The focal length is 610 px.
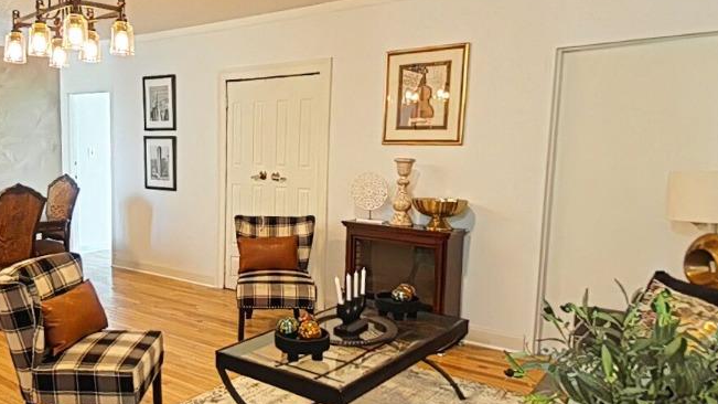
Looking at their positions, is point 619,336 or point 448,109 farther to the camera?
point 448,109

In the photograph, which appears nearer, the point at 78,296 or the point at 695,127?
the point at 78,296

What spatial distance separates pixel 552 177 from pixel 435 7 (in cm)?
139

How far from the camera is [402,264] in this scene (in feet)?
15.0

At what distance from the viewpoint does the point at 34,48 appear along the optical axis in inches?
112

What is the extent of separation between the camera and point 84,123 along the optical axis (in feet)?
23.0

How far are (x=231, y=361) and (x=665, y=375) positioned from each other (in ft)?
5.85

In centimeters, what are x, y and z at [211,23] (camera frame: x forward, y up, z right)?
(548, 164, -142)

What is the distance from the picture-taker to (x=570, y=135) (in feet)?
14.1

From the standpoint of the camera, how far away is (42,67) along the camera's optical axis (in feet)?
19.8

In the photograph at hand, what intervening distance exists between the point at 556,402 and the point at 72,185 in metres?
4.74

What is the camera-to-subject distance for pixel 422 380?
3737mm

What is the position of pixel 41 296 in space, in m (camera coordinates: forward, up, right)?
(2.47, -0.43, -1.44)

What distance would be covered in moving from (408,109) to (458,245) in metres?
1.04

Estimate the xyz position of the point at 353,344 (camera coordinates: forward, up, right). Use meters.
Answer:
(2.89, -0.66, -0.07)

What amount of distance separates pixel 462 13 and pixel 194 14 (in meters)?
2.22

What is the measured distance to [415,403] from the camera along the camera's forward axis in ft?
11.1

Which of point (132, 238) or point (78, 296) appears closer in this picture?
point (78, 296)

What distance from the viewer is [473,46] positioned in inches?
174

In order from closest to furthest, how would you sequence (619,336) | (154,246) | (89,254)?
(619,336), (154,246), (89,254)

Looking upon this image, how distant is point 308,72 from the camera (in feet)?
16.6

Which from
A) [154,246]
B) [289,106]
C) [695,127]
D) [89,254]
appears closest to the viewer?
[695,127]

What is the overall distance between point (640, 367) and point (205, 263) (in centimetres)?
500
